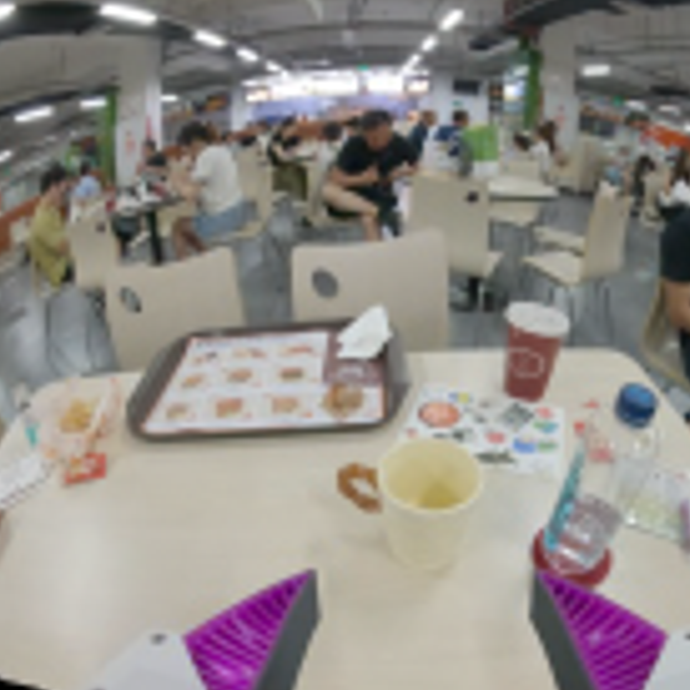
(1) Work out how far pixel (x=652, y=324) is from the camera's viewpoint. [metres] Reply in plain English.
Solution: Pixel (x=652, y=324) sits 1.204 metres from the camera.
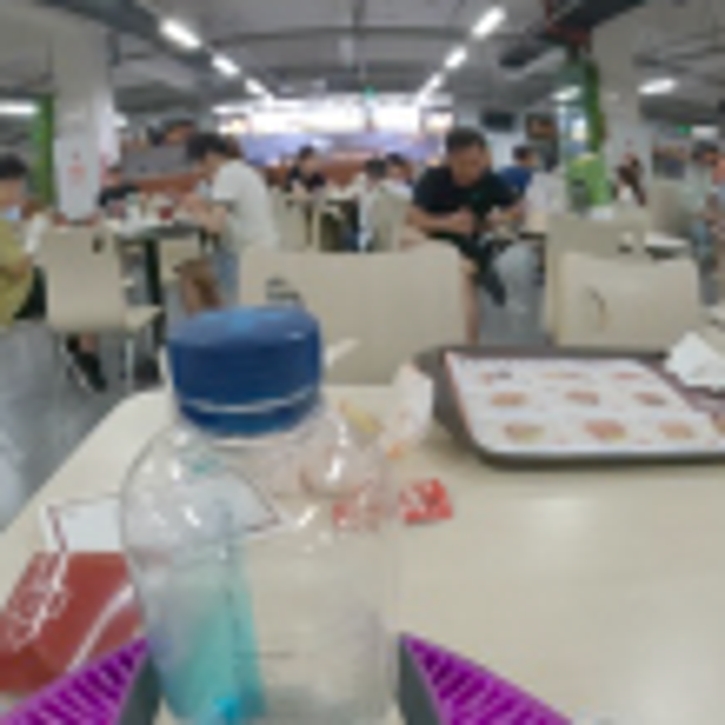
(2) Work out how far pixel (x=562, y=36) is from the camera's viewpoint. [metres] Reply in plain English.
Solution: Pixel (x=562, y=36) sits 5.971 metres from the camera.
